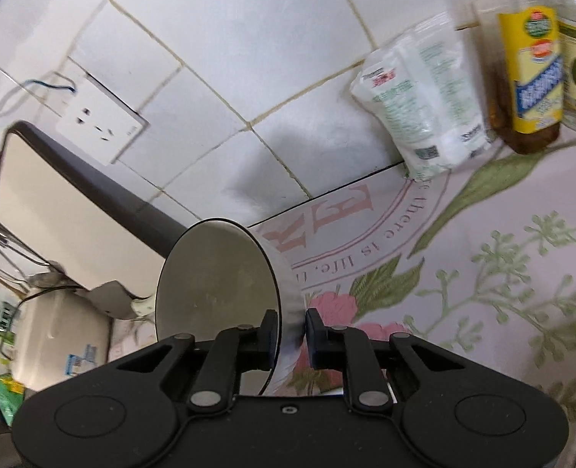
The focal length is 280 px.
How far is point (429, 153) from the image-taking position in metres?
0.238

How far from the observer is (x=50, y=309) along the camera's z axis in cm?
40.5

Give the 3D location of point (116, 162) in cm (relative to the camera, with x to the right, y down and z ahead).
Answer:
(-21.4, -9.2, 30.1)

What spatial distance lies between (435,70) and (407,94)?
0.038 metres

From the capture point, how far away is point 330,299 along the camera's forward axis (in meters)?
0.276

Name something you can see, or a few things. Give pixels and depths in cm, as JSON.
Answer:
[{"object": "wall socket", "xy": [99, 126], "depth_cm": 24.8}, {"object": "white packet", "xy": [423, 103], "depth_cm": 21.3}]

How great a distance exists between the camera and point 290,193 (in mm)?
364

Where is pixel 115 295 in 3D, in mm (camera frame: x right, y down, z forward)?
(-326, 112, 455)

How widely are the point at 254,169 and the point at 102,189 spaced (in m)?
0.211

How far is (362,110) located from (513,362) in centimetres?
27.1

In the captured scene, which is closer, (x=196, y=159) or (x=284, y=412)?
(x=284, y=412)

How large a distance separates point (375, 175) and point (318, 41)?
17.3 centimetres

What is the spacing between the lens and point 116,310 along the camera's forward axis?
19.11 inches

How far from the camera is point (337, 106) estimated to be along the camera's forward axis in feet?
0.865

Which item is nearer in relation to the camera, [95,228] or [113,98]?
[113,98]

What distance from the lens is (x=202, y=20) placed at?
0.184 m

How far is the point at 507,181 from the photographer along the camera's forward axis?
8.62 inches

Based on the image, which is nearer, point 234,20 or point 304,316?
point 304,316
